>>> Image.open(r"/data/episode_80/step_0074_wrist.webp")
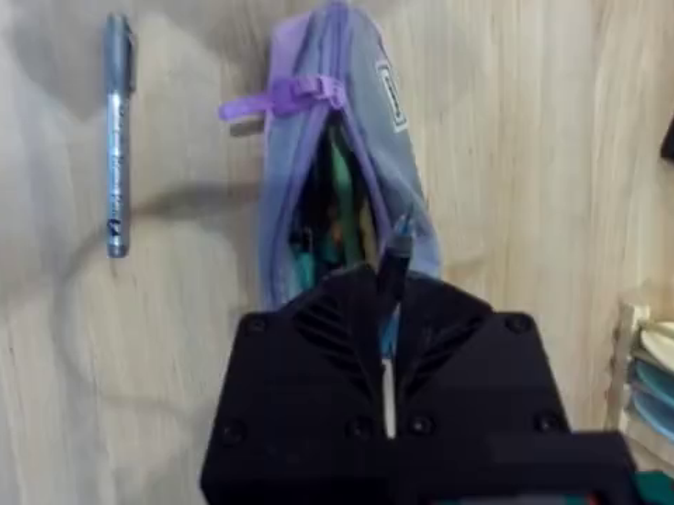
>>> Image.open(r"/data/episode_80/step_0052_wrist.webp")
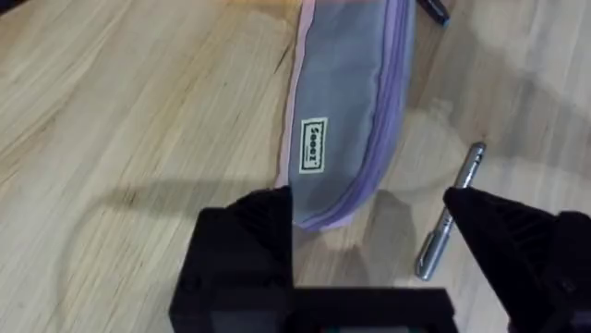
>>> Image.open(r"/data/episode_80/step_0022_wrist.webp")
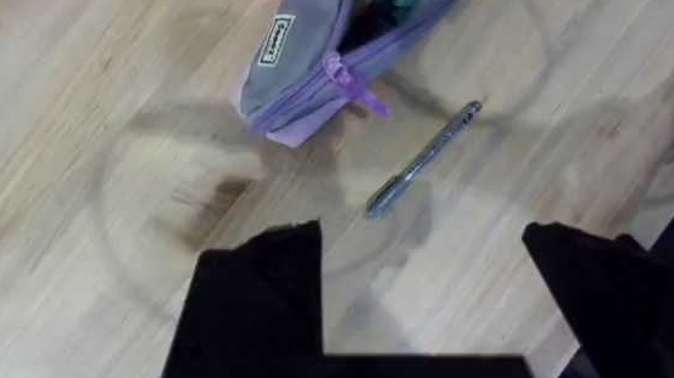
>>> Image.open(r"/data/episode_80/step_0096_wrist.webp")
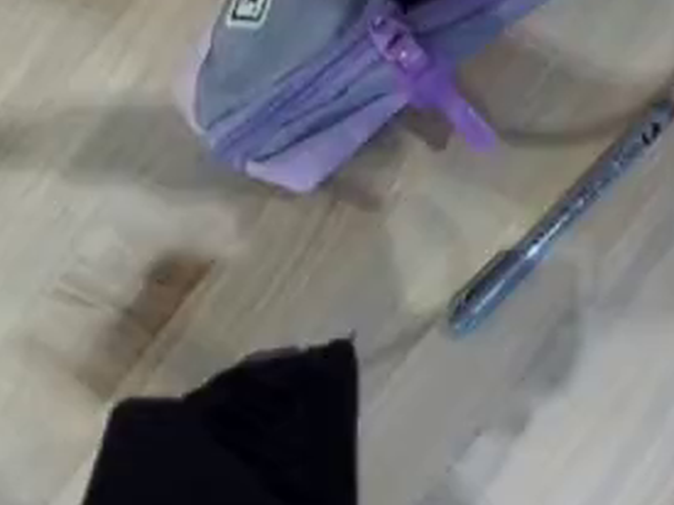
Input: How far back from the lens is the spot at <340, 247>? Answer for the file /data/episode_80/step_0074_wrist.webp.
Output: 31.6 centimeters from the camera.
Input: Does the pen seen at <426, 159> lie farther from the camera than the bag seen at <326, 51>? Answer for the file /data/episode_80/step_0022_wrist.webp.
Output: Yes.
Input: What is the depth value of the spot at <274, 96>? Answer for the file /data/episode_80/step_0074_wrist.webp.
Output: 25.7 centimeters.
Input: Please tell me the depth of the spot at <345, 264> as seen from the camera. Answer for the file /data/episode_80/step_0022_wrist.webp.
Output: Somewhere near 39.6 centimeters.
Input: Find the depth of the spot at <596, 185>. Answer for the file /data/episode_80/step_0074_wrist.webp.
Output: It's roughly 38.9 centimeters from the lens.
